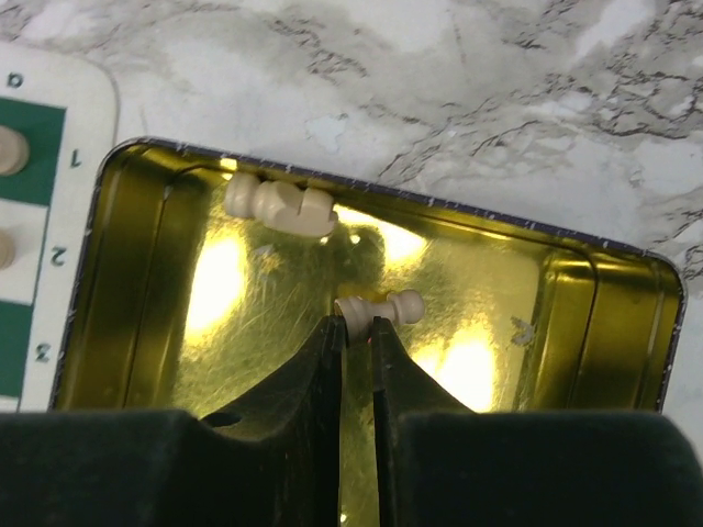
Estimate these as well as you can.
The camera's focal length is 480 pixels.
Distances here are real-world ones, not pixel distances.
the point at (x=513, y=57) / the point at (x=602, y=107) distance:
0.041 meters.
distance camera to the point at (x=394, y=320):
0.155 meters.
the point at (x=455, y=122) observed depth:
0.184 meters.
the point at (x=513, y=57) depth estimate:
0.183 meters.
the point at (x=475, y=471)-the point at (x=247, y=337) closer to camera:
The point at (x=475, y=471).
